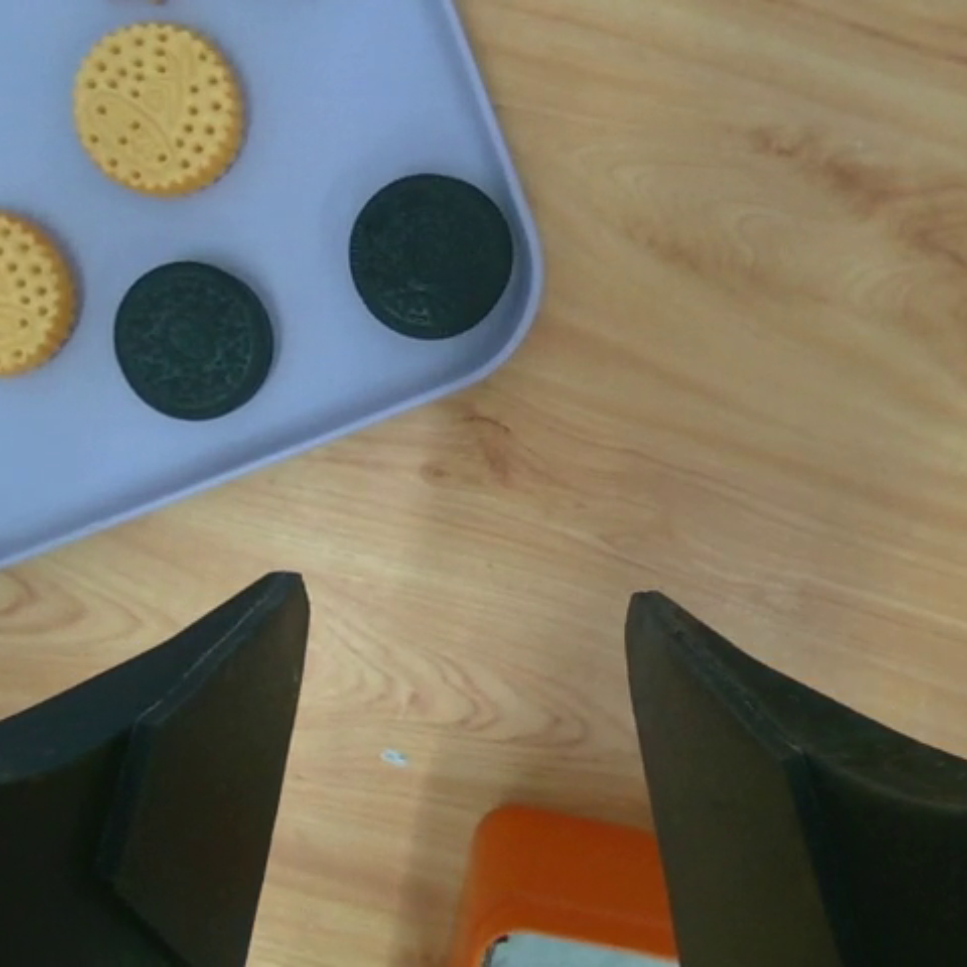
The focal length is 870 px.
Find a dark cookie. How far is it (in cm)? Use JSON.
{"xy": [432, 232], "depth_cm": 24.8}
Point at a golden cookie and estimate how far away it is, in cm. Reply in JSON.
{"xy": [160, 109], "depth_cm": 24.5}
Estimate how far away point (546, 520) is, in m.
0.27
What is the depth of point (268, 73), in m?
0.25
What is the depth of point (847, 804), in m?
0.06
